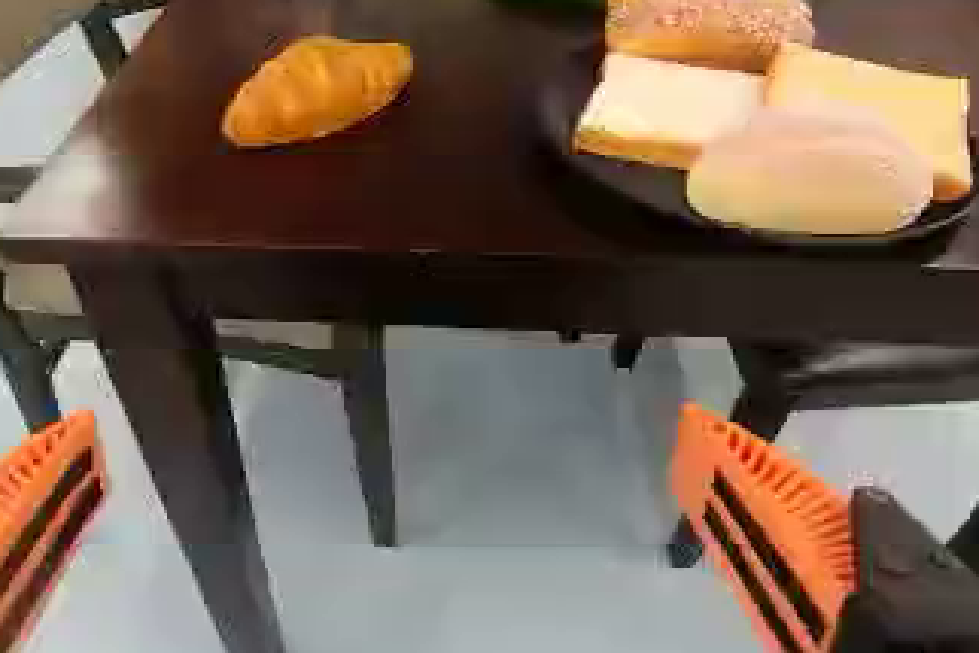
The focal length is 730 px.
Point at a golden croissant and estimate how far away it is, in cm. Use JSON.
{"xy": [323, 83], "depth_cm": 44.1}
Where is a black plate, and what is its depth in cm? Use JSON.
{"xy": [655, 189], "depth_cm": 39.8}
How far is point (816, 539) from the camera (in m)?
0.13
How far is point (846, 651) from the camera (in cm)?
11.5
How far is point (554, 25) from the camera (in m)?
0.58
